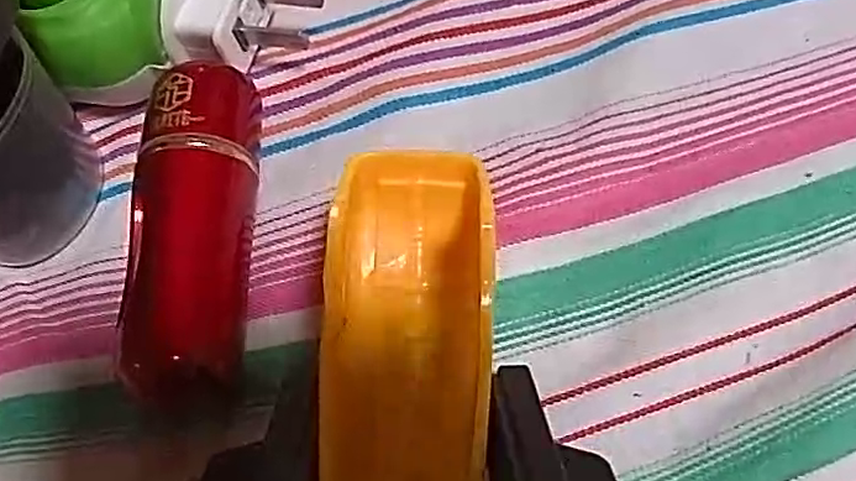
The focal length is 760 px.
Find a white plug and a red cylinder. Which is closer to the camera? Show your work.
White plug: at (226, 10), depth: about 16.4 cm
Red cylinder: at (185, 294), depth: about 13.6 cm
Comparison: 13.6 < 16.4
Closer to the camera: red cylinder
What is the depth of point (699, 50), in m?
0.16
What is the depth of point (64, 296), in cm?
16.0
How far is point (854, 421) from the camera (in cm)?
11.7
